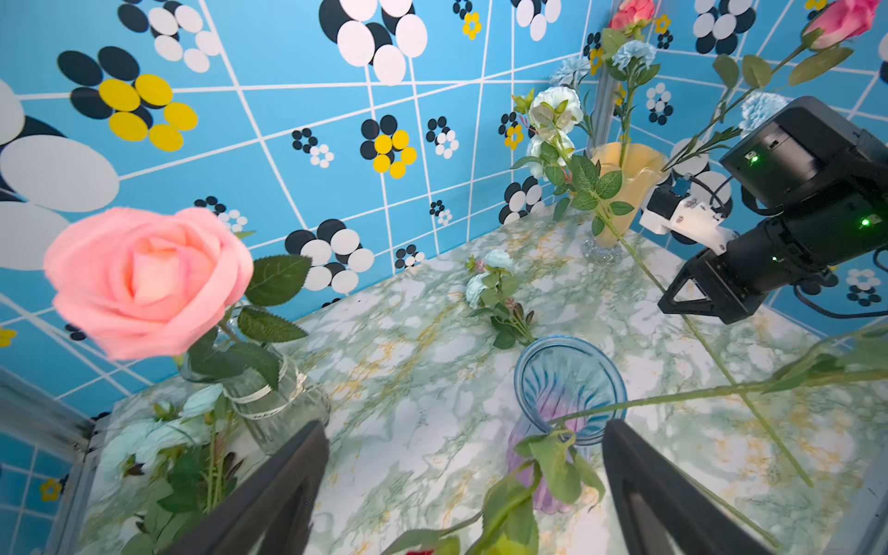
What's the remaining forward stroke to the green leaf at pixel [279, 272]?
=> approx. 0.114 meters
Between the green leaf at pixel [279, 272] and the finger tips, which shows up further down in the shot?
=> the finger tips
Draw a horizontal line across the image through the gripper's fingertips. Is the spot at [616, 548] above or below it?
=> below
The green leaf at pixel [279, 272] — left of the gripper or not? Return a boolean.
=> true
